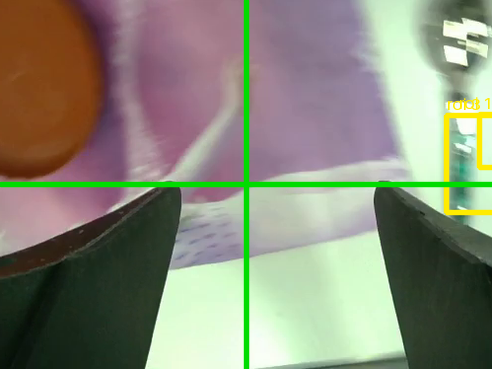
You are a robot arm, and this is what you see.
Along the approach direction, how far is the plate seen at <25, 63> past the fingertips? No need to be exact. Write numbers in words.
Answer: Sixteen centimetres.
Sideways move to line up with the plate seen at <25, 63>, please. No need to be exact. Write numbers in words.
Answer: Twenty-one centimetres left.
